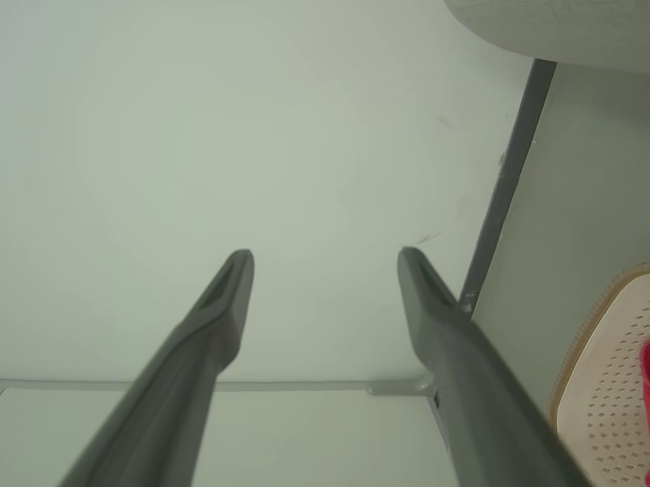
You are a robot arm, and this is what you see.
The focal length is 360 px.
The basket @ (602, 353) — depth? 46.0 cm
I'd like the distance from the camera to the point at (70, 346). 92.5 cm
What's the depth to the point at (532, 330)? 77.6 cm
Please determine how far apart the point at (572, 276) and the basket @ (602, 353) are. 25.1 cm
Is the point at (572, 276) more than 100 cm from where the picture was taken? no
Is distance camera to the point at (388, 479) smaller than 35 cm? no
